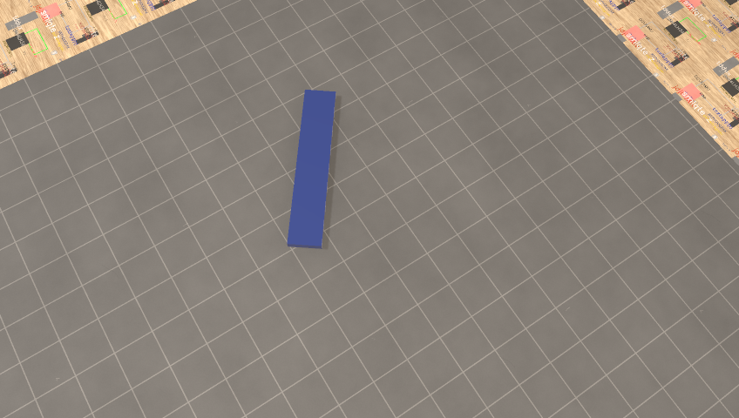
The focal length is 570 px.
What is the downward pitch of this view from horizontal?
about 69 degrees
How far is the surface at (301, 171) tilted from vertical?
about 90 degrees
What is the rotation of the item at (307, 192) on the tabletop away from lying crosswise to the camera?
about 87 degrees
